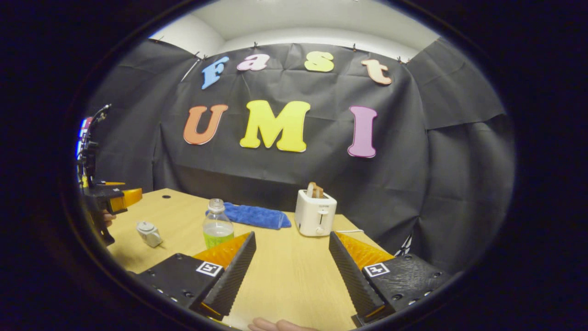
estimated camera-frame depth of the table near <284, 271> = 26.8 cm.
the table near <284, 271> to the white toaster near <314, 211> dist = 24.5 cm.
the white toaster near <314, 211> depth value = 46.4 cm.
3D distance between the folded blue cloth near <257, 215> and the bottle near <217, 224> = 38.4 cm.
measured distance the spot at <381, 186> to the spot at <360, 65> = 88.3 cm.
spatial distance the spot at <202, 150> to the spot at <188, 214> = 44.9 cm.
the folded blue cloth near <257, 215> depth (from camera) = 57.5 cm.
